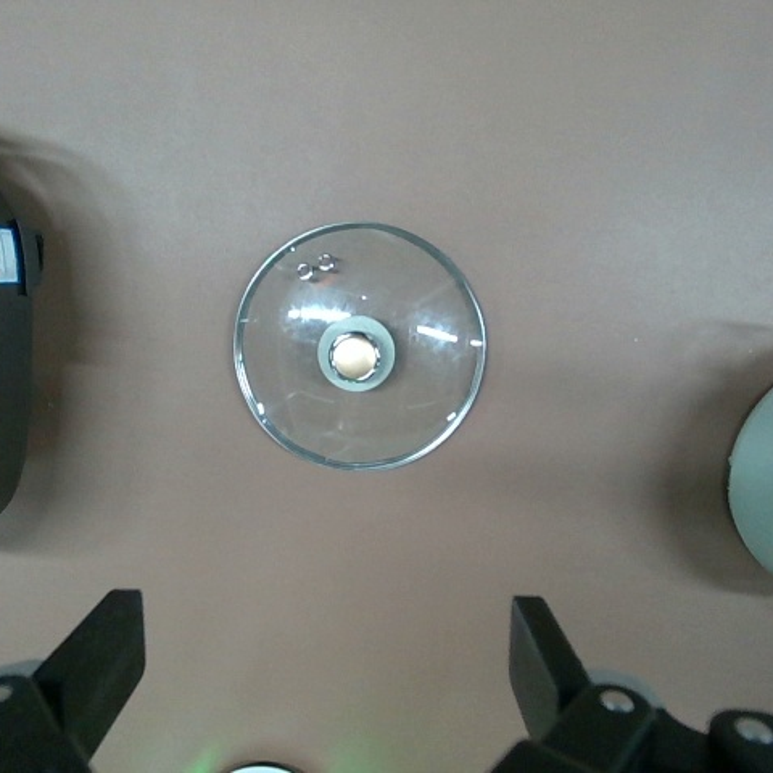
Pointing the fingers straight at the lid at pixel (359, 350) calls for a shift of 0.3 cm right and 6.6 cm up.
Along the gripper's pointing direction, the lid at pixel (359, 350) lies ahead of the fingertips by 39.1 cm.
